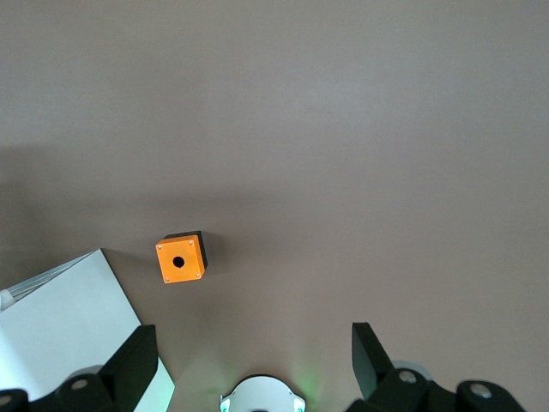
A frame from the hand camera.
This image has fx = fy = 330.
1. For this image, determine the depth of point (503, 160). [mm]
622
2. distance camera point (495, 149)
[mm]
617
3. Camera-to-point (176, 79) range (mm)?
599
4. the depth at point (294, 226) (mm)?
656
